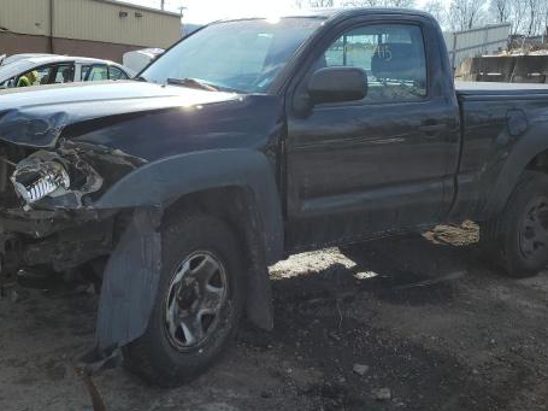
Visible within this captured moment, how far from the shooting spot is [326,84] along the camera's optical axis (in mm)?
3548

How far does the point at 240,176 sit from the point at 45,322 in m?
1.79

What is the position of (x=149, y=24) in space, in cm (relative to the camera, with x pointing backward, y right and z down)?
(-4026, -789, -1150)

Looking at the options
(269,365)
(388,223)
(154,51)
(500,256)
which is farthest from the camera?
(154,51)

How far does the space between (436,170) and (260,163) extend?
5.41 ft

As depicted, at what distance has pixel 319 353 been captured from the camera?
393 centimetres

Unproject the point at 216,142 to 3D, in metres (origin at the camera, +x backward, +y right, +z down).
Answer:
(-3.27, -0.30, -0.32)

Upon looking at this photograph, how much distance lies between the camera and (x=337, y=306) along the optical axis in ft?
15.4

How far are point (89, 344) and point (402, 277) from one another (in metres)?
2.71

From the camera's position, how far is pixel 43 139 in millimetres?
2807

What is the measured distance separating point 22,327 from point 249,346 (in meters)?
1.47

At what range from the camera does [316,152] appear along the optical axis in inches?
149

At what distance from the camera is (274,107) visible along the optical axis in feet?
11.7

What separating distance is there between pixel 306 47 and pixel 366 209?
3.63 ft

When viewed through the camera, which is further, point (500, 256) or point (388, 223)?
point (500, 256)

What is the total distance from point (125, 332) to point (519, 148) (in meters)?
3.55

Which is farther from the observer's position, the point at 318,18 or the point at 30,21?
the point at 30,21

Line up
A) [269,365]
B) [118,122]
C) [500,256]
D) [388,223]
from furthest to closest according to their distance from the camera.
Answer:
[500,256]
[388,223]
[269,365]
[118,122]

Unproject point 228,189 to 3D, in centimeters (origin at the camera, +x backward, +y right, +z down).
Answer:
(-343, -25, -8)

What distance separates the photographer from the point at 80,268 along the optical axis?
331cm

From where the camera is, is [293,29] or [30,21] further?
[30,21]

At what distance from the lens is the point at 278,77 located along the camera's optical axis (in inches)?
146

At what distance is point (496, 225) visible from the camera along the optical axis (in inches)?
213
